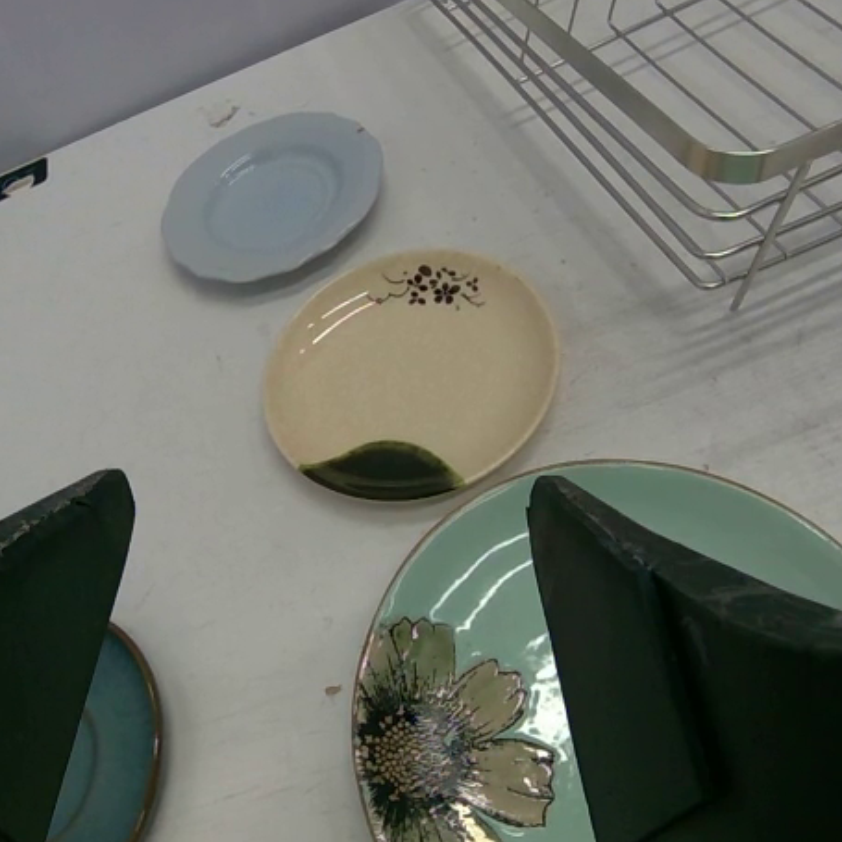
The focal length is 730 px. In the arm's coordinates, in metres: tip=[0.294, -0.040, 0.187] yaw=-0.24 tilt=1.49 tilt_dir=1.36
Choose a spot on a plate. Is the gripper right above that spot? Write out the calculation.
Plate: pixel (409, 378)
Going straight down, the gripper lands at: (452, 687)
Error right in the picture ≈ -0.012 m
Error up in the picture ≈ 0.154 m
Picture right, in the arm's axes = (cos(yaw), sin(yaw)) = (cos(-0.24), sin(-0.24)) = (0.971, -0.238)
Picture up, in the arm's axes = (-sin(yaw), cos(yaw)) = (0.238, 0.971)
Move = error right · picture right + error up · picture up = -0.012 · (0.971, -0.238) + 0.154 · (0.238, 0.971) = (0.025, 0.152) m
New position = tip + move = (0.294, -0.040) + (0.025, 0.152) = (0.319, 0.112) m
Distance to move = √(0.025² + 0.152²) = 0.154 m
Lined up (within 0.02 m)? 0.154 ≥ 0.02, so no
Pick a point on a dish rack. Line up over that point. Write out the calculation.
Dish rack: pixel (759, 106)
Going straight down, the gripper lands at: (452, 687)
Error right in the picture ≈ 0.198 m
Error up in the picture ≈ 0.308 m
Picture right, in the arm's axes = (cos(yaw), sin(yaw)) = (cos(-0.24), sin(-0.24)) = (0.971, -0.238)
Picture up, in the arm's axes = (-sin(yaw), cos(yaw)) = (0.238, 0.971)
Move = error right · picture right + error up · picture up = 0.198 · (0.971, -0.238) + 0.308 · (0.238, 0.971) = (0.266, 0.252) m
New position = tip + move = (0.294, -0.040) + (0.266, 0.252) = (0.560, 0.212) m
Distance to move = √(0.266² + 0.252²) = 0.366 m
Lined up to begin with (within 0.02 m)? 0.366 ≥ 0.02, so no
